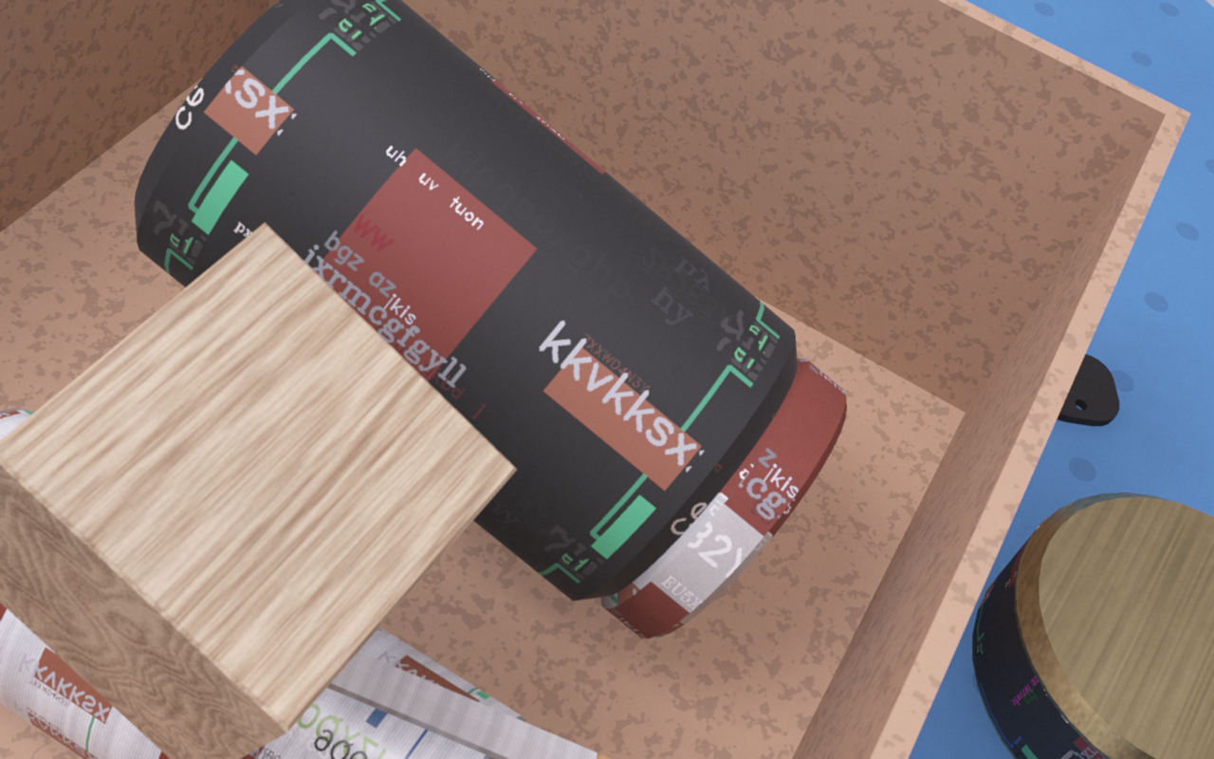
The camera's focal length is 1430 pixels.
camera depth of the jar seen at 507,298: 29.1 cm
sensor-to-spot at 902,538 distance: 38.7 cm
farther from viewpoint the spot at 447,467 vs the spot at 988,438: The spot at 988,438
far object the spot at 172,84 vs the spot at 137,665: The spot at 172,84
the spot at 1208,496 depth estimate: 42.3 cm
